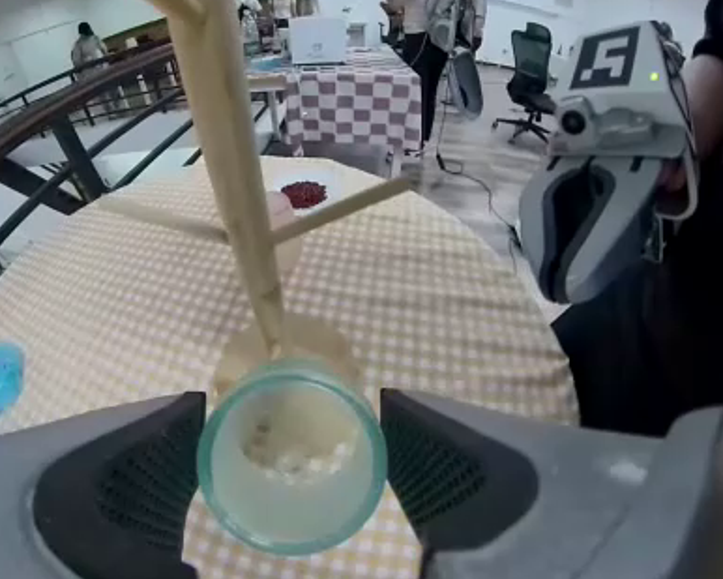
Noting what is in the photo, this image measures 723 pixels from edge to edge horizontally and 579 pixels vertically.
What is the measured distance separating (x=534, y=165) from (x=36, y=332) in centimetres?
309.8

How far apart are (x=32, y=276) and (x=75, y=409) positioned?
1.082ft

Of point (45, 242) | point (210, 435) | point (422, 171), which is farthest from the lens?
point (422, 171)

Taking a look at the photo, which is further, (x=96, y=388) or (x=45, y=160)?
(x=45, y=160)

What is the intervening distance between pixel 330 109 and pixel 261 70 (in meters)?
0.479

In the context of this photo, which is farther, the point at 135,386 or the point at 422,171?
the point at 422,171

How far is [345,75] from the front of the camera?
111.9 cm

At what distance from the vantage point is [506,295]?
15.91 inches

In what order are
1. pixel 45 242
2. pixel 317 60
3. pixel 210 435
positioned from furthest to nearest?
pixel 317 60 → pixel 45 242 → pixel 210 435

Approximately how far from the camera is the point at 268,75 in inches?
43.45

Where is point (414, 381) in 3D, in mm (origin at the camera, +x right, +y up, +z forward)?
(61, -102, 319)

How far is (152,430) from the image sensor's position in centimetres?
5.6

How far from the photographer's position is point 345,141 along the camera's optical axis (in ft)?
4.597

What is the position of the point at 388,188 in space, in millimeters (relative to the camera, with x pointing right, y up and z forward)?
(12, 42, 117)

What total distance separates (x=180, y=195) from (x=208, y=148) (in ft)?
1.718

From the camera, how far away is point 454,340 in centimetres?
35.5

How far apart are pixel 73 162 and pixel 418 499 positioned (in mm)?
1122

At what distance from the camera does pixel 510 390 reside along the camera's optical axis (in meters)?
0.322

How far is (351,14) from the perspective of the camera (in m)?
4.037

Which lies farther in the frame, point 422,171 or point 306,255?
point 422,171

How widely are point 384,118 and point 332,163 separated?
3.134 ft

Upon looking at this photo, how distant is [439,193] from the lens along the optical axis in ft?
6.202

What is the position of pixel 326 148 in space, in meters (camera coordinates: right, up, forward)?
(-0.258, 1.179, 2.188)
